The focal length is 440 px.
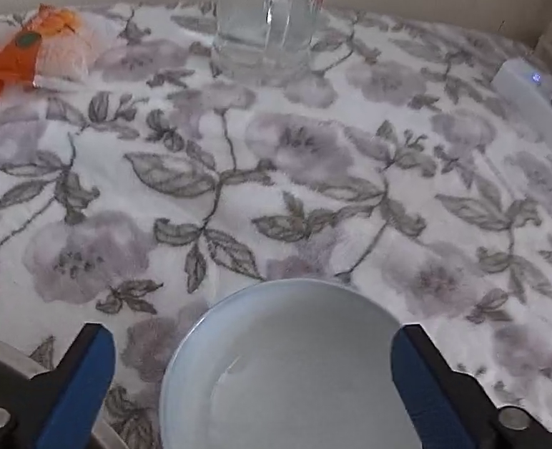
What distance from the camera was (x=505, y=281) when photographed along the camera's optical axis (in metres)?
0.266

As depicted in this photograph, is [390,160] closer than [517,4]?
Yes

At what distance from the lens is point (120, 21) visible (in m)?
0.363

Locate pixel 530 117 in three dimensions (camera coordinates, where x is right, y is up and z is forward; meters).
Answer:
(0.248, 0.101, 0.365)

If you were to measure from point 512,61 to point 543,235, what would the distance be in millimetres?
194

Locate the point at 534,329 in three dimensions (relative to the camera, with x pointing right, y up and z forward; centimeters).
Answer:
(17.1, -6.9, 24.7)

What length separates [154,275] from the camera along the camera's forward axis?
0.237 meters

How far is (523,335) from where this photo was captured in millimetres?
244

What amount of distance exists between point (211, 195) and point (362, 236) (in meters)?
0.094

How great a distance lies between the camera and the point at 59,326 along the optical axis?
212 millimetres

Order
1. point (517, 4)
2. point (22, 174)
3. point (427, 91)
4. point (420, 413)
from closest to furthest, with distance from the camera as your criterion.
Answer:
1. point (420, 413)
2. point (22, 174)
3. point (427, 91)
4. point (517, 4)

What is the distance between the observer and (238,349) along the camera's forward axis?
18.9 cm

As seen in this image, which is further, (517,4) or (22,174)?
(517,4)

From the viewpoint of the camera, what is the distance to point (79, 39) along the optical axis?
291mm

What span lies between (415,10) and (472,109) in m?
0.188

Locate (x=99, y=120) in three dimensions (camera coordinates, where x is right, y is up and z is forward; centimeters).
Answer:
(-12.6, 7.4, 29.1)

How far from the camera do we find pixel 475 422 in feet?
0.246

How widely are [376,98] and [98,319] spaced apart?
0.881 feet

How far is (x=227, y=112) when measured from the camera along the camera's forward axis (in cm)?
30.5

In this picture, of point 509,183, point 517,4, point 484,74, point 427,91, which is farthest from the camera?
point 517,4

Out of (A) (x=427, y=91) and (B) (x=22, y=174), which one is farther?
(A) (x=427, y=91)

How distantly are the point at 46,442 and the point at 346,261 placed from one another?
0.207m
